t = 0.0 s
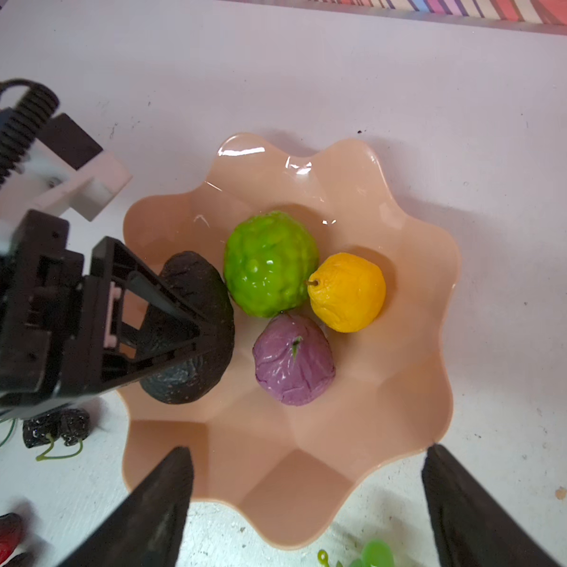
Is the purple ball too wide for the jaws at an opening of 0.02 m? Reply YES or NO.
YES
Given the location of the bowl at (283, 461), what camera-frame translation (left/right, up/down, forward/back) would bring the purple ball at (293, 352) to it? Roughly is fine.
0.01 m to the left; 0.07 m down; 0.01 m forward
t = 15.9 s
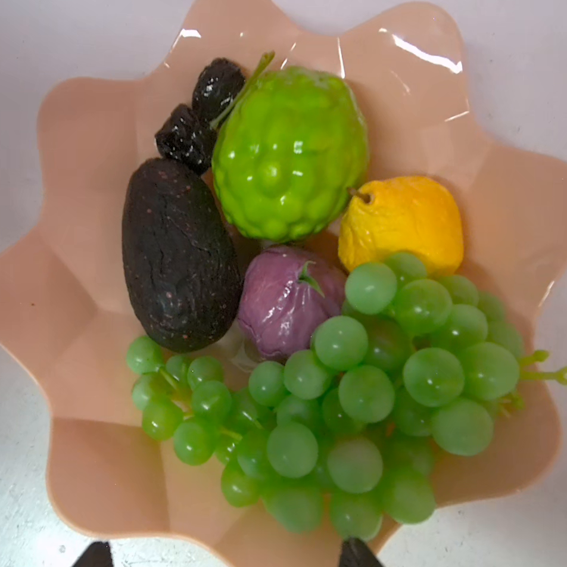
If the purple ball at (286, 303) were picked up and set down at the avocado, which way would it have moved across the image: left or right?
left
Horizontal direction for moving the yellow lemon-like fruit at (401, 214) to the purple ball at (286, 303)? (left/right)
left
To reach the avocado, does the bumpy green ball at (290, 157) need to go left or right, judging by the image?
left
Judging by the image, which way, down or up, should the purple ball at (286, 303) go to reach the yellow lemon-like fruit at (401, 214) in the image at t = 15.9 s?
up
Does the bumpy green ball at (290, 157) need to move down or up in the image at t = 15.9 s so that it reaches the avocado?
down
